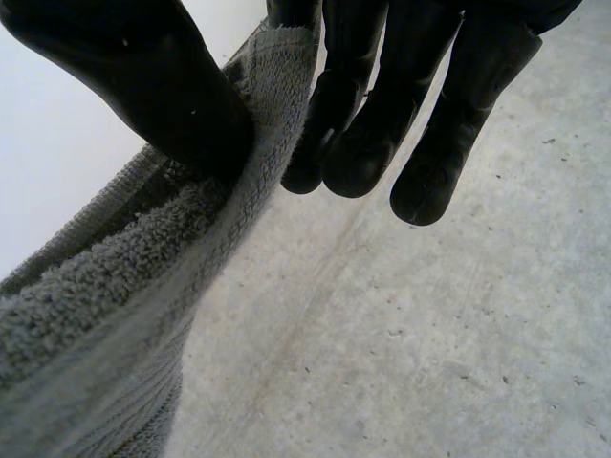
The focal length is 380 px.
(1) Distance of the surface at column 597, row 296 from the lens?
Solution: Close to 651 mm.
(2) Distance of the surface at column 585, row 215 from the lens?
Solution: Close to 711 mm.
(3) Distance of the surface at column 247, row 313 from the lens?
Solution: Close to 760 mm.
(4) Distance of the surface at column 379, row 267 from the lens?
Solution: Close to 748 mm.
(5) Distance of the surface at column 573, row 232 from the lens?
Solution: Close to 704 mm.
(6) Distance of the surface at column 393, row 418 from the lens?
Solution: Close to 634 mm.
